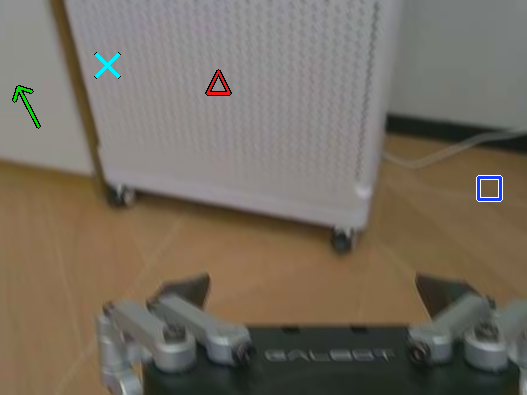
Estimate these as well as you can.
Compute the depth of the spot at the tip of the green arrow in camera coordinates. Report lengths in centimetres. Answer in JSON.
{"value_cm": 91.4}
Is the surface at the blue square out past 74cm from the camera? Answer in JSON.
{"value": true}
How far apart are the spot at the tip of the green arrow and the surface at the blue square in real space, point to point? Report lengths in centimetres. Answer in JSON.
{"value_cm": 103.2}
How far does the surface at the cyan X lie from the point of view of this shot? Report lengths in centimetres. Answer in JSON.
{"value_cm": 83.3}
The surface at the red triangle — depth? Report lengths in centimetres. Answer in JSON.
{"value_cm": 77.8}
